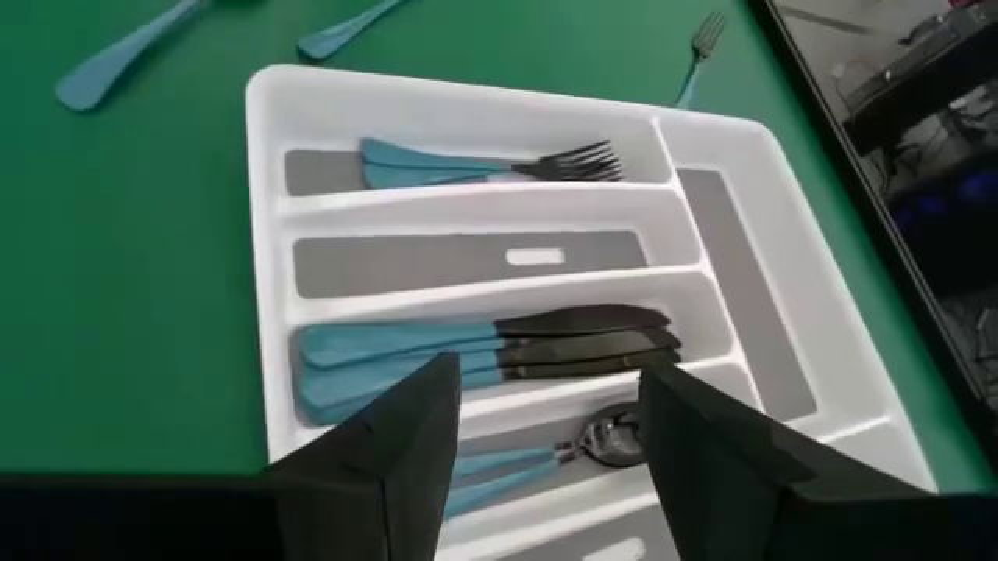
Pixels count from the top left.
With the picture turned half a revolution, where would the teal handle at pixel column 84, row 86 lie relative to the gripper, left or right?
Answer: right
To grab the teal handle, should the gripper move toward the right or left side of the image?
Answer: left
